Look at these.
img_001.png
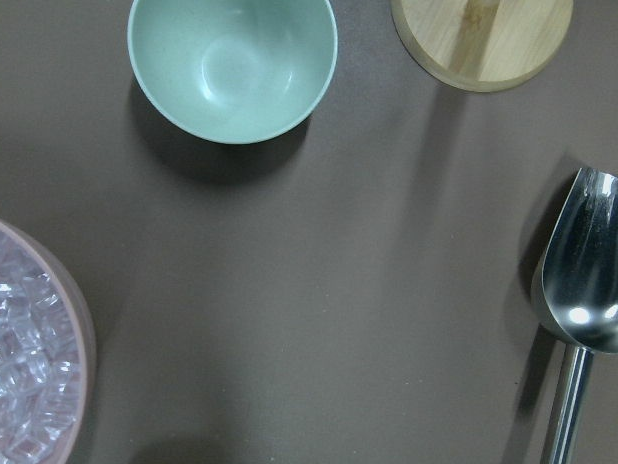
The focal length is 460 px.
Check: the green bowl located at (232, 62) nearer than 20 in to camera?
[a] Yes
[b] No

[a]

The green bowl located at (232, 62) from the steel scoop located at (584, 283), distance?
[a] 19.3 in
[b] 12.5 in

[b]

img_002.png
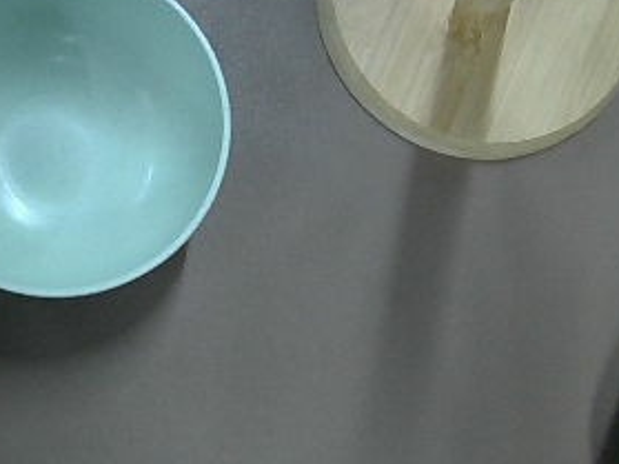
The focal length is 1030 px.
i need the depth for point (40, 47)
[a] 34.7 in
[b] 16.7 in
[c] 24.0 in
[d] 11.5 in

[b]

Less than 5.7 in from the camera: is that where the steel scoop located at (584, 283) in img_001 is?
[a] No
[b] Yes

[a]

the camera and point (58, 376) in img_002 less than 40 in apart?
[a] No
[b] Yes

[b]

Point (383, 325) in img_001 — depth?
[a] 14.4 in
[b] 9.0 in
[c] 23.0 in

[a]

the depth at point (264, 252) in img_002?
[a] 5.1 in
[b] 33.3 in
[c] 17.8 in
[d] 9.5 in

[c]

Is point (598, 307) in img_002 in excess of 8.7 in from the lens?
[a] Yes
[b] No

[a]

